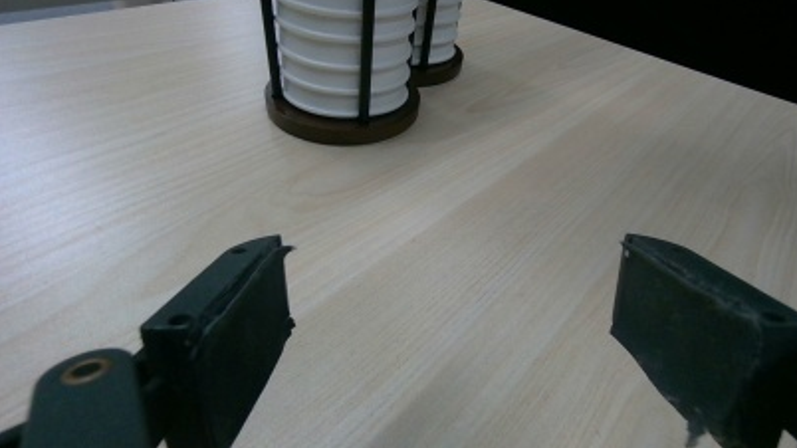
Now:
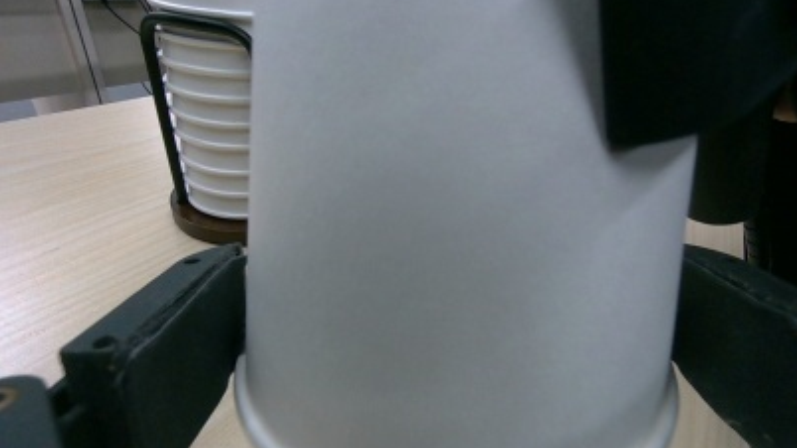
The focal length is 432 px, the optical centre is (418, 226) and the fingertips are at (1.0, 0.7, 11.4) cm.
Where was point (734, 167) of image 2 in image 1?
out of view
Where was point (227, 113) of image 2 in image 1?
[332, 0]
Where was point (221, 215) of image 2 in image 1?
[319, 112]
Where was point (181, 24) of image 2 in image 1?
out of view
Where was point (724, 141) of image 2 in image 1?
out of view
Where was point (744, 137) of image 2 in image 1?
out of view
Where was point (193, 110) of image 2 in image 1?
out of view
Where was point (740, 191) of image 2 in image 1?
out of view
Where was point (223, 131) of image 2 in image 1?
[327, 20]
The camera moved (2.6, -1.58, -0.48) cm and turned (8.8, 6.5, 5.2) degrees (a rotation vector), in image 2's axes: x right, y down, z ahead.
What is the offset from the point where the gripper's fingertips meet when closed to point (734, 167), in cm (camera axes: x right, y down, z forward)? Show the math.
Same point in image 1: out of view, so can't triangulate
Depth ≈ 13.1 cm
Right of the camera = (x - centre x) × depth / focal length = (734 - 418) × 13.1 / 432 = 9.6 cm
Down from the camera = (y - centre y) × depth / focal length = (167 - 226) × 13.1 / 432 = -1.8 cm
From the fingertips = (right, down, depth) - fingertips = (9.6, -1.8, 13.1) - (1.0, 0.7, 11.4) = (8.6, -2.5, 1.7) cm
If I closed now, would that point be between the fingertips? no
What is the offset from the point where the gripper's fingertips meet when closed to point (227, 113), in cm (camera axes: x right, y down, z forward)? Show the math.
Same point in image 1: (332, 0)
Lens distortion: small
Without the rotation = (332, 0) rotated by (-8.8, -6.5, -5.2) degrees = (270, 84)
Shift in x = 270 - 227 = 43 px
Pixels from centre = 270 - 418 = -148 px
Depth = (focal length × move right - pixels from centre × move ahead) / shift = (432 × 2.6 - (-148) × (-0.48)) / 43 = (1123.2 - 71.04) / 43 = 1052.16 / 43 = 24.5 cm
Right of the camera = (x - centre x) × depth / focal length = (227 - 418) × 24.5 / 432 = -10.8 cm
Down from the camera = (y - centre y) × depth / focal length = (113 - 226) × 24.5 / 432 = -6.4 cm
From the fingertips = (right, down, depth) - fingertips = (-10.8, -6.4, 24.5) - (1.0, 0.7, 11.4) = (-11.8, -7.1, 13.1) cm
If I closed now, would that point be between the fingertips? no
